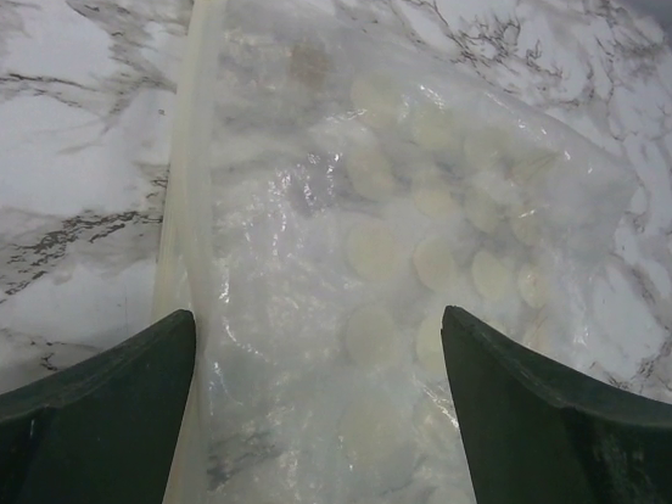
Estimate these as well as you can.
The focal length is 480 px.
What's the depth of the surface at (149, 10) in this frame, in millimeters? approximately 196 mm
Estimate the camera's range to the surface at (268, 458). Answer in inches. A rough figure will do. approximately 7 in
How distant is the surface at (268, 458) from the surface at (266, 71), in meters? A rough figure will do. approximately 0.17 m
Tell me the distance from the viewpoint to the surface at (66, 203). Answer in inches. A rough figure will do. approximately 6 in
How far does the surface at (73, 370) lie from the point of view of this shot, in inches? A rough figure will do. approximately 4 in
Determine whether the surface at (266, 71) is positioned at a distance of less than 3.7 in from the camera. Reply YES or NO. NO
